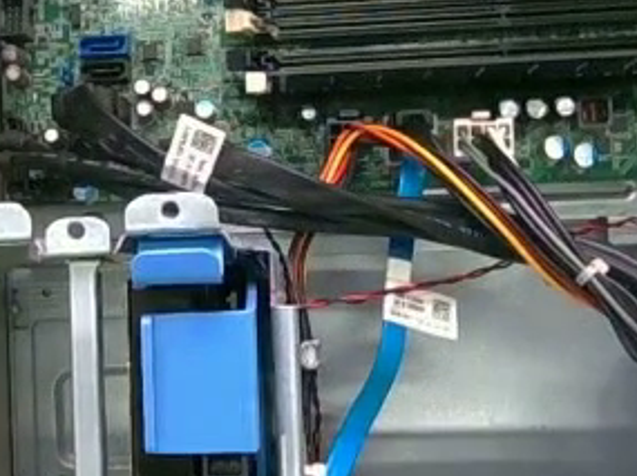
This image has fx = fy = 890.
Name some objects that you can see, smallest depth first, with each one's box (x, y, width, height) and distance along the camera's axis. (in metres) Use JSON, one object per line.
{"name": "blue plastic latch", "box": [130, 235, 100, 53], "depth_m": 0.161}
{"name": "blue plastic latch", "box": [141, 286, 121, 170], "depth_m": 0.164}

